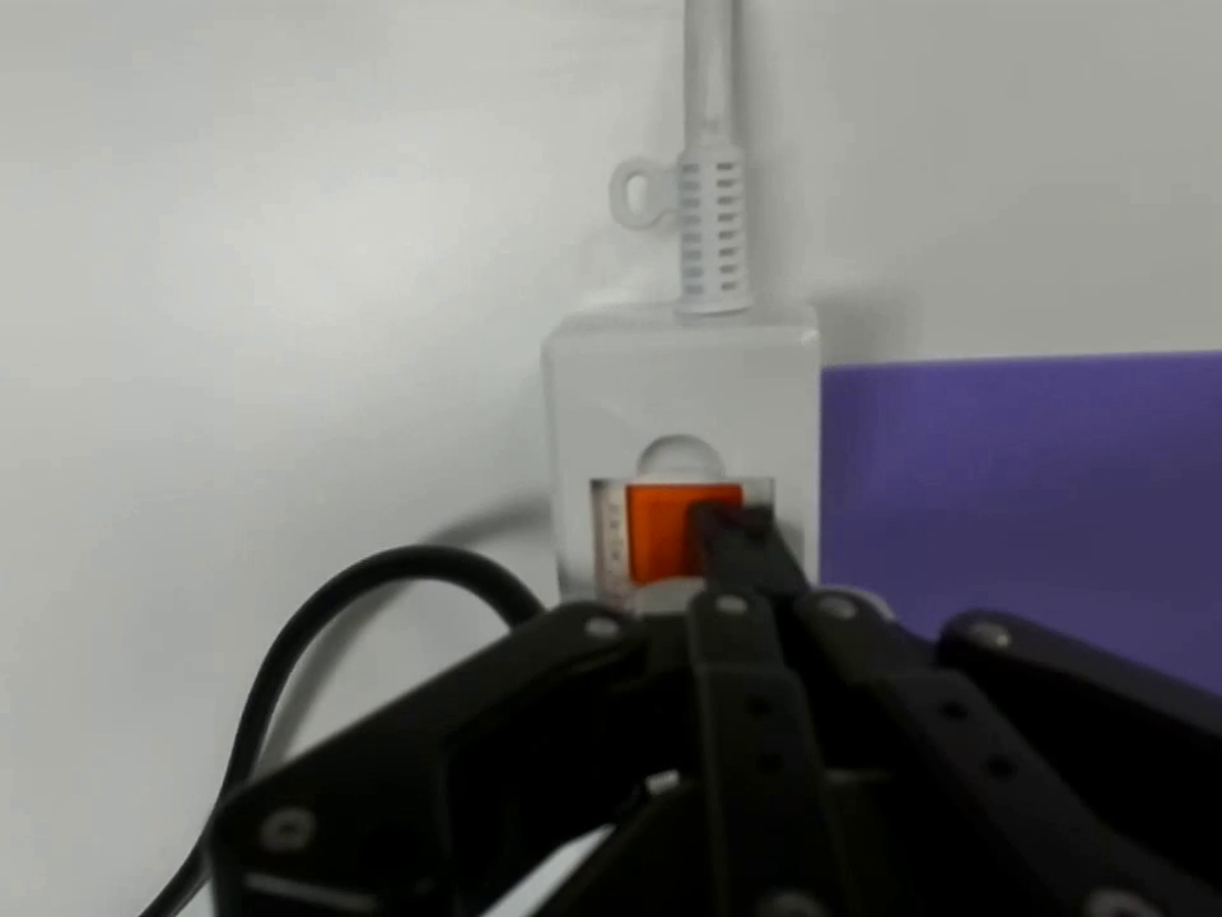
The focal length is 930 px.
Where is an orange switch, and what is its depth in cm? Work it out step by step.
Position in the image: (658, 501)
Edges: (684, 484), (684, 575)
Apparent size = 575 − 484 = 91 px
Real size ≈ 1.7 cm
Depth = focal length × real size ÷ apparent size = 930 × 1.7 ÷ 91 = 17.4 cm
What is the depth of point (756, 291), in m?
0.193
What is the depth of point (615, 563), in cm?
17.5
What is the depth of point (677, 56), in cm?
18.2
